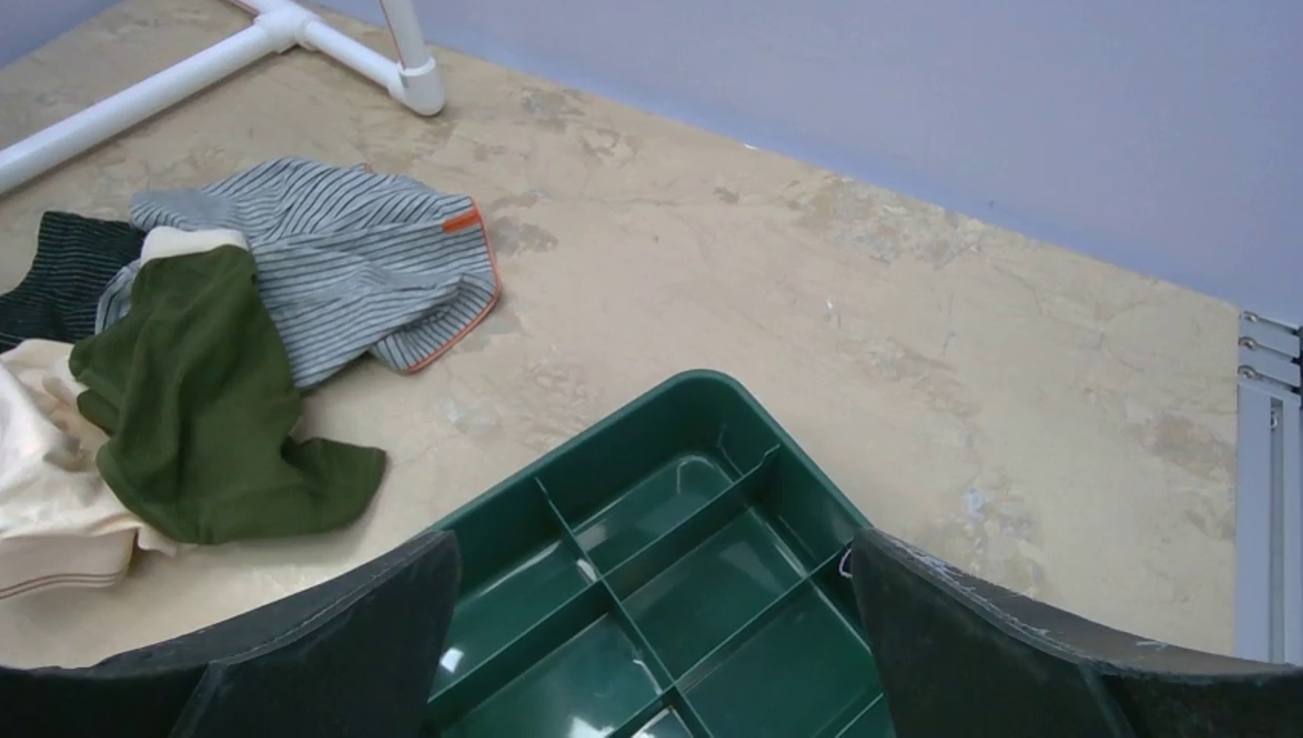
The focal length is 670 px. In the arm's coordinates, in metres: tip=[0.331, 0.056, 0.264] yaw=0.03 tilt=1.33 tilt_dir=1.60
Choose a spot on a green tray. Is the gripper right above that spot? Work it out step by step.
Green tray: at (658, 621)
Going straight down, the gripper lands at: (650, 699)
Gap right in the picture ≈ 0.004 m
Gap up in the picture ≈ 0.045 m
Picture right, in the arm's axes = (cos(yaw), sin(yaw)) = (cos(0.03), sin(0.03)) = (1.000, 0.030)
Picture up, in the arm's axes = (-sin(yaw), cos(yaw)) = (-0.030, 1.000)
Move = gap right × picture right + gap up × picture up = 0.004 × (1.000, 0.030) + 0.045 × (-0.030, 1.000) = (0.003, 0.045) m
Goal = tip + move = (0.331, 0.056) + (0.003, 0.045) = (0.334, 0.101) m
Length of the move = √(0.003² + 0.045²) = 0.045 m
Lined up (within 0.02 m)? 0.045 ≥ 0.02, so no
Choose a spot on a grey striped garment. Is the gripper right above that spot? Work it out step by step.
Grey striped garment: at (372, 257)
Going straight down, the gripper lands at: (650, 699)
Gap right in the picture ≈ -0.210 m
Gap up in the picture ≈ 0.306 m
Picture right, in the arm's axes = (cos(yaw), sin(yaw)) = (cos(0.03), sin(0.03)) = (1.000, 0.030)
Picture up, in the arm's axes = (-sin(yaw), cos(yaw)) = (-0.030, 1.000)
Move = gap right × picture right + gap up × picture up = -0.210 × (1.000, 0.030) + 0.306 × (-0.030, 1.000) = (-0.219, 0.300) m
Goal = tip + move = (0.331, 0.056) + (-0.219, 0.300) = (0.112, 0.356) m
Length of the move = √((-0.219)² + 0.300²) = 0.371 m
Lined up (within 0.02 m)? 0.371 ≥ 0.02, so no
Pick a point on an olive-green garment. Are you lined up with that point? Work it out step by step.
Olive-green garment: at (192, 400)
Going straight down, the gripper lands at: (650, 699)
Gap right in the picture ≈ -0.266 m
Gap up in the picture ≈ 0.155 m
Picture right, in the arm's axes = (cos(yaw), sin(yaw)) = (cos(0.03), sin(0.03)) = (1.000, 0.030)
Picture up, in the arm's axes = (-sin(yaw), cos(yaw)) = (-0.030, 1.000)
Move = gap right × picture right + gap up × picture up = -0.266 × (1.000, 0.030) + 0.155 × (-0.030, 1.000) = (-0.271, 0.147) m
Goal = tip + move = (0.331, 0.056) + (-0.271, 0.147) = (0.060, 0.203) m
Length of the move = √((-0.271)² + 0.147²) = 0.308 m
Lined up (within 0.02 m)? 0.308 ≥ 0.02, so no
